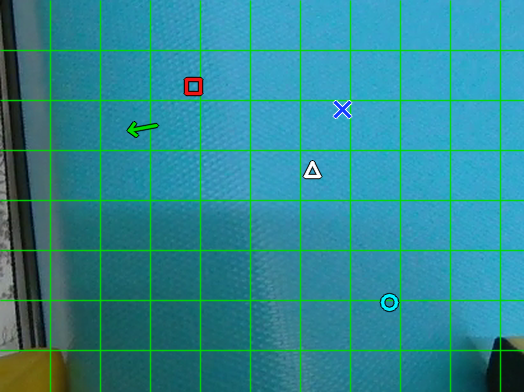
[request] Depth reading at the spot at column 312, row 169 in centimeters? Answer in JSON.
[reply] {"result_cm": 10}
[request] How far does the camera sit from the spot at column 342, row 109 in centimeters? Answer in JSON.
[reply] {"result_cm": 11}
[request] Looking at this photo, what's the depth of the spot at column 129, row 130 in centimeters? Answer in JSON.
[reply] {"result_cm": 9}
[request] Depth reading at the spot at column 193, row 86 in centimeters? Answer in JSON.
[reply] {"result_cm": 10}
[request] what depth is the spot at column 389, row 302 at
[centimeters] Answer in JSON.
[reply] {"result_cm": 10}
